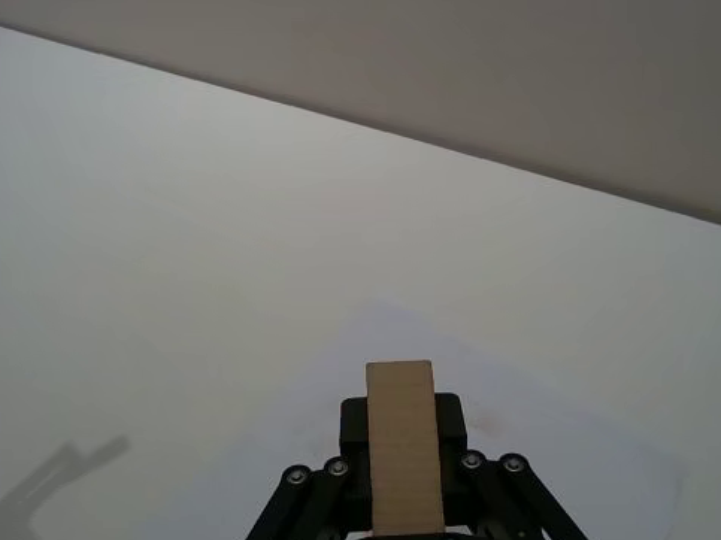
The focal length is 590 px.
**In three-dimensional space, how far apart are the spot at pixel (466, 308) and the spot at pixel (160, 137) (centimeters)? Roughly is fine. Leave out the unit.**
33

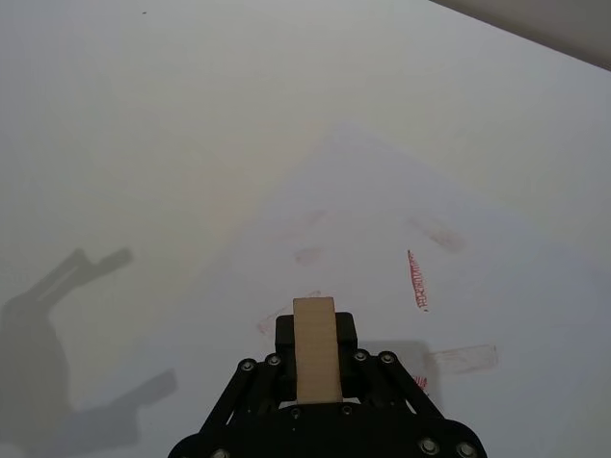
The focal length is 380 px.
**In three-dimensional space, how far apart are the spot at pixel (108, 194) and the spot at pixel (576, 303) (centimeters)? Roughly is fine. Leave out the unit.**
30

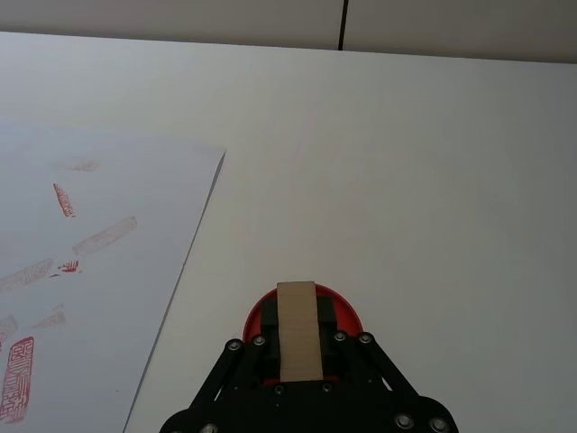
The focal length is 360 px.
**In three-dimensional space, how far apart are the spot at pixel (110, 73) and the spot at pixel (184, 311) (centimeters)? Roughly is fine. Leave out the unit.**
25

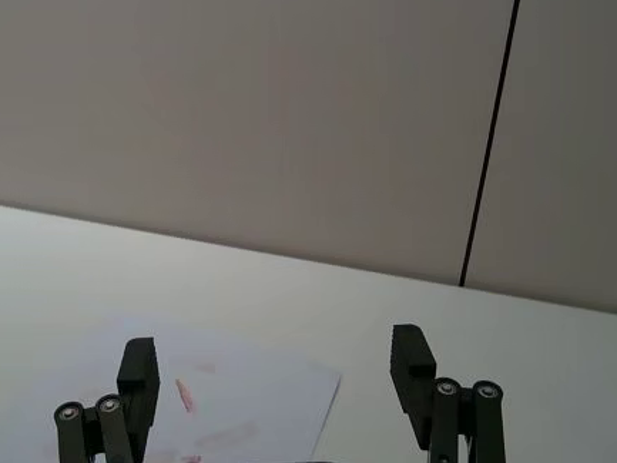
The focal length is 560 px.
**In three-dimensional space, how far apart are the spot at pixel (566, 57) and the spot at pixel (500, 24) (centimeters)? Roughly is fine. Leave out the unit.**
6

